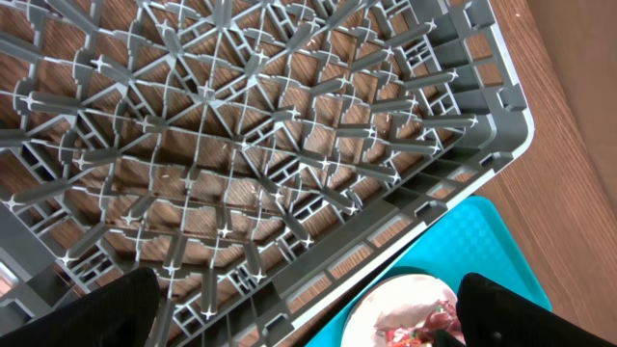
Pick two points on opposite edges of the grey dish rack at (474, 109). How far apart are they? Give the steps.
Physical size ≈ 45.7 cm
Opposite edges: (31, 173), (496, 173)
Apparent size = 496 - 31 = 465 px
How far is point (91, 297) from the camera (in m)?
0.071
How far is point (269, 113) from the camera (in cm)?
33.8
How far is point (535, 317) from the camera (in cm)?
6.6
